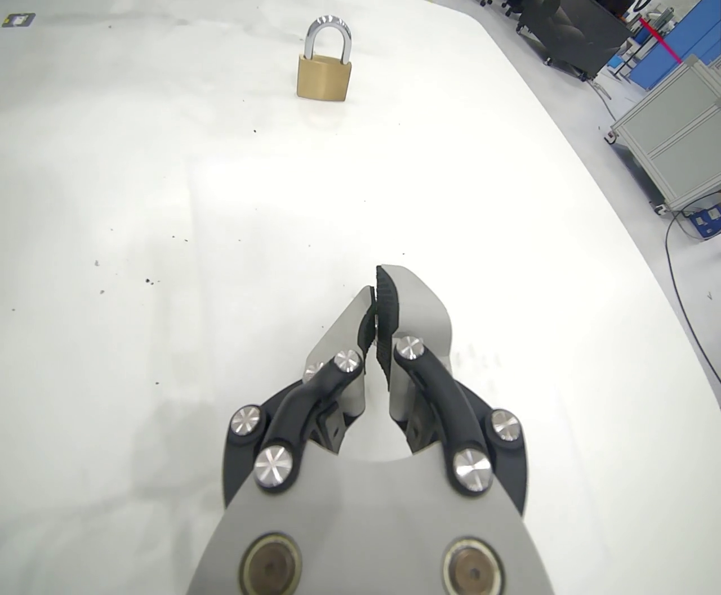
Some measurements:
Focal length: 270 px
Q: Is distance camera to the lock at pixel (325, 71) smaller than 10 centimeters? Reply YES or NO.
A: NO
Q: How far do you reckon the lock at pixel (325, 71) is from the spot at pixel (158, 359) in centimetres? Just the number.
A: 25.6
Q: is the spot at pixel (170, 60) behind the spot at pixel (277, 50) depth-wise
Reply YES or NO.
A: NO
Q: Which object has the greater depth, the spot at pixel (469, 49) or the spot at pixel (158, 359)?
A: spot at pixel (469, 49)
Q: Taking 65 centimeters as the threshold, is the spot at pixel (459, 118) beyond it from the camera? Reply YES or NO.
A: NO
Q: I want to know how far the spot at pixel (97, 417) is from the camera. Report lengths in centimetres. Just the number.
A: 11.3
